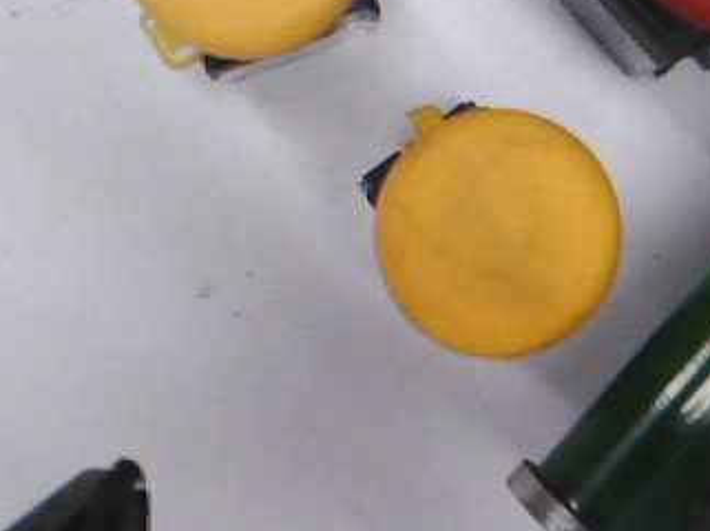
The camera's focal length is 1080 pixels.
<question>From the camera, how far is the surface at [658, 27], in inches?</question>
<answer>7.8</answer>
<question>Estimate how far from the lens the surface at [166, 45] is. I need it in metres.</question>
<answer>0.199</answer>
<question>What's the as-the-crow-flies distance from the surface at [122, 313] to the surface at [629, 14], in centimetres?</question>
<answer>12.4</answer>
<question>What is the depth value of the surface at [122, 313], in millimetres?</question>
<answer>241</answer>
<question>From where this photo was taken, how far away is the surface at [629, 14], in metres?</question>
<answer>0.201</answer>
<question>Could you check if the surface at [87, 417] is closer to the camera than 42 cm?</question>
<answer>Yes</answer>
